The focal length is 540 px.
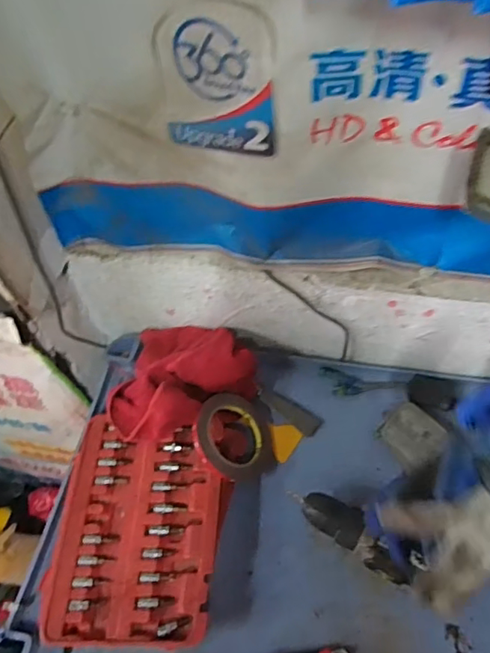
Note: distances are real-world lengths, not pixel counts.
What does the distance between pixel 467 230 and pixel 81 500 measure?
53.7 centimetres

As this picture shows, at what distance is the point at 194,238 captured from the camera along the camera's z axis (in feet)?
2.124

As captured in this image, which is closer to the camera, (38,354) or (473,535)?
(473,535)

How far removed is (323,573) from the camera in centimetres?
63.0

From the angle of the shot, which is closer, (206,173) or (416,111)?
(416,111)

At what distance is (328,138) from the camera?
0.499 metres

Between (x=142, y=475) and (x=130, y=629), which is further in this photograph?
(x=142, y=475)

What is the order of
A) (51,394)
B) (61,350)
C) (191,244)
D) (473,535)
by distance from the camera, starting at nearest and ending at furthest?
(473,535), (191,244), (61,350), (51,394)

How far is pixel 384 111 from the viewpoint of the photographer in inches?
18.71

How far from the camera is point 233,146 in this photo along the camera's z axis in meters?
0.518

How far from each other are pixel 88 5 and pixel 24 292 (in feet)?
0.969

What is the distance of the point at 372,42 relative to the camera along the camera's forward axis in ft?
1.389

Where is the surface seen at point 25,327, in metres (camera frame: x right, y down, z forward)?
(-0.242, 0.001, 0.631)

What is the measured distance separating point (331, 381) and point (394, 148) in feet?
1.168

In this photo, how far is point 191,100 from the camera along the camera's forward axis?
1.642 ft

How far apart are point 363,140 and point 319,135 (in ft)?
0.145

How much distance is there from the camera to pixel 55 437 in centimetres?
95.5

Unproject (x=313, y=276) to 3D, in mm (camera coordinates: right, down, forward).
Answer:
(82, -59, 628)

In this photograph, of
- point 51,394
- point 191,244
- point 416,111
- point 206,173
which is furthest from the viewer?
point 51,394

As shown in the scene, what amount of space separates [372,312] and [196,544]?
1.118ft

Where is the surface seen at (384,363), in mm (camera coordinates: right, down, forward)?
(199, 53, 747)

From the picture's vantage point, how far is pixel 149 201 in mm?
626

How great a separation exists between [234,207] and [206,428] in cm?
27.0
